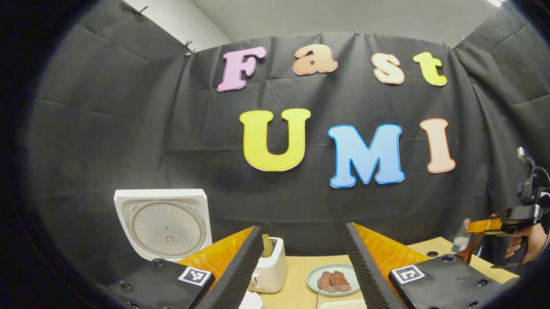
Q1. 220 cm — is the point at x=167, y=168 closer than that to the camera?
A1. yes

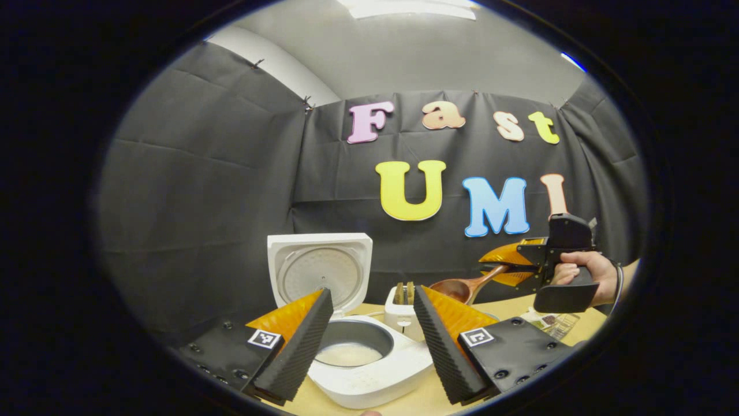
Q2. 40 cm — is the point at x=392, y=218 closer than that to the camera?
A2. no

